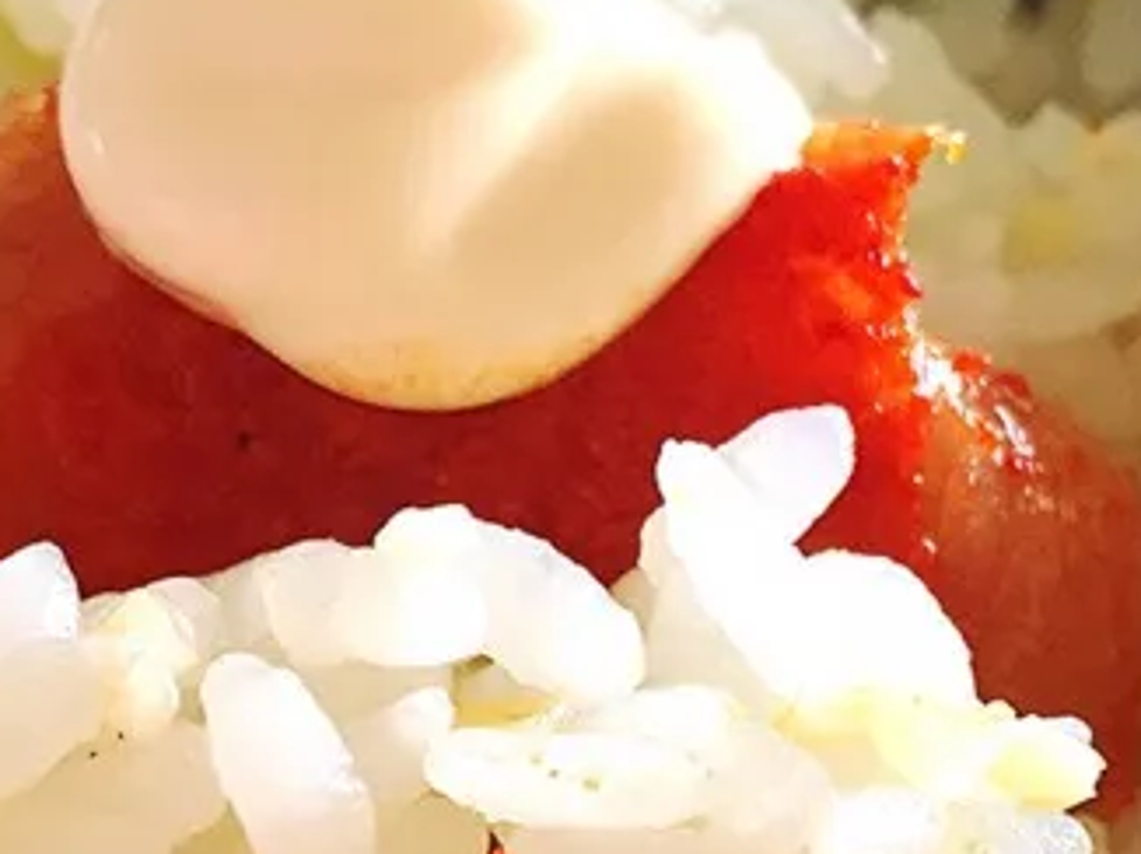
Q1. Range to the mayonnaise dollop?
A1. Approximately 18.8 cm.

